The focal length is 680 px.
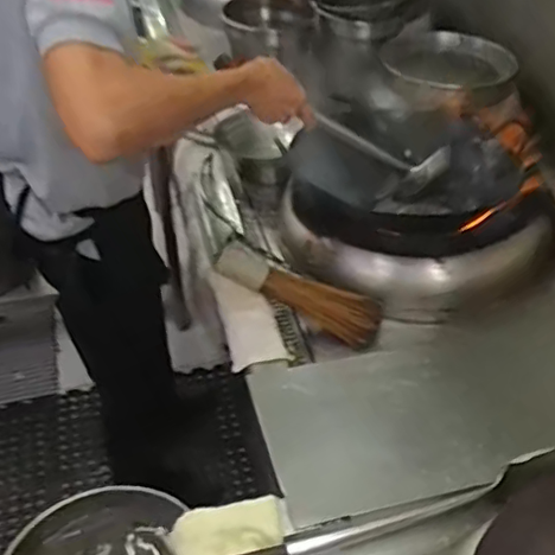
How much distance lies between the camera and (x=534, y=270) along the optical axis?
4.196 ft

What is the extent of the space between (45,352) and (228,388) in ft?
2.012

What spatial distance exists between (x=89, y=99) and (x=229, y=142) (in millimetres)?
754

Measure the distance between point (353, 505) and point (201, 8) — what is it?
5.340 feet

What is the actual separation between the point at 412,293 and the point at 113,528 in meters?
0.642

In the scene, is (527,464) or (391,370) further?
(391,370)

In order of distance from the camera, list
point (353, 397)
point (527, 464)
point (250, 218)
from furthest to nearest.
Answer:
point (250, 218)
point (353, 397)
point (527, 464)

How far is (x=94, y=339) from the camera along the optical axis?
1.459 meters

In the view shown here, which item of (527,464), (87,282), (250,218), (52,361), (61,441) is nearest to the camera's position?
(527,464)

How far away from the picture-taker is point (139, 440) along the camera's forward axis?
1778 millimetres

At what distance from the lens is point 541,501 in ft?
2.296

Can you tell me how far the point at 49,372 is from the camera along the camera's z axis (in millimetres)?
2056

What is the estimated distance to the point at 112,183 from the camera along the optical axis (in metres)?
1.055

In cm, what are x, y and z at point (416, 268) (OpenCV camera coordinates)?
(24.4, -1.5, 118.1)

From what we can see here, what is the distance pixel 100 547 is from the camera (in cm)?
110.1

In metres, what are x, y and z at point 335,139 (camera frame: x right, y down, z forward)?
(0.092, -0.213, 1.093)

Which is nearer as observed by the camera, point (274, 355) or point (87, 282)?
point (274, 355)

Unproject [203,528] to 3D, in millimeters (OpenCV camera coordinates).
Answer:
(-91, 309, 825)

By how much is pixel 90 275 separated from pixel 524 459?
2.655 ft

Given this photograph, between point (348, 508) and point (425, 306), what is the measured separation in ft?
1.440

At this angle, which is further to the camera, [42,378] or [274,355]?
[42,378]

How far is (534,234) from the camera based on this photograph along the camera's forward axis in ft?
3.955

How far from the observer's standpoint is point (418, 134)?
4.373ft
